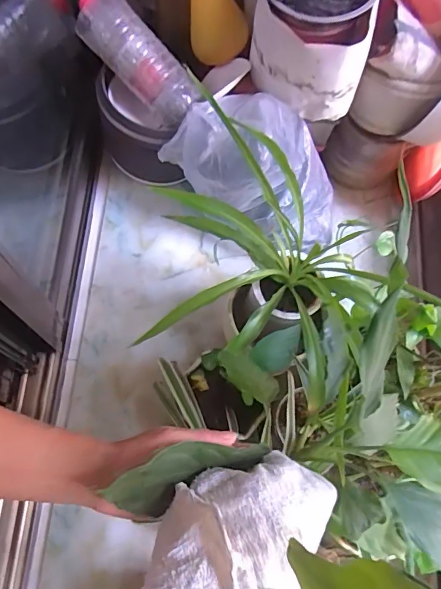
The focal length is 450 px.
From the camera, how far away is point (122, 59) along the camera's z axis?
2.365ft

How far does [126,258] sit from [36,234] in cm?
17.3

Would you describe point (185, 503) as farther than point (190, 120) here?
No

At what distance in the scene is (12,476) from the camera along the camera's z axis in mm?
291

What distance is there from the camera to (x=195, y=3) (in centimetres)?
75.6

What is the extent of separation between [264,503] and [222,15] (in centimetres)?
75.0

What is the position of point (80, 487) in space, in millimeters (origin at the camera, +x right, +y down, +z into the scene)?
(-105, 144, 313)

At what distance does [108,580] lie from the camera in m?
0.65

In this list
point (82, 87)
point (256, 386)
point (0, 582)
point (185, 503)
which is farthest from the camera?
point (82, 87)

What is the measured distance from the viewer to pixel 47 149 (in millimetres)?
863

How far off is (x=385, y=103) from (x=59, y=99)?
0.56 m

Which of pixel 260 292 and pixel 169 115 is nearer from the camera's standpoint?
pixel 260 292

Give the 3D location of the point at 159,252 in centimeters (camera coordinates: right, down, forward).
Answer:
(-12.1, -7.9, 87.5)

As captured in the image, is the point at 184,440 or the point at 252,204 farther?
the point at 252,204

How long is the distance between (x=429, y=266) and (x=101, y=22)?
0.70 metres

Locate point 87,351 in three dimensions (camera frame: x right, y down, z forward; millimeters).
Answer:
(-241, 105, 785)

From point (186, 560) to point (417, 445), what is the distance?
8.07 inches

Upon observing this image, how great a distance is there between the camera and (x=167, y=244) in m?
0.88

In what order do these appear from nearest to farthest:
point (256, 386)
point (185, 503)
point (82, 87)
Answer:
point (185, 503), point (256, 386), point (82, 87)

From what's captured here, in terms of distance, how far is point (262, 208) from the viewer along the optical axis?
759mm

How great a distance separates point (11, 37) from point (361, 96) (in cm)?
56.3

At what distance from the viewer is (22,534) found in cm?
65.3

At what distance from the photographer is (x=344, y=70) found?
0.66 metres
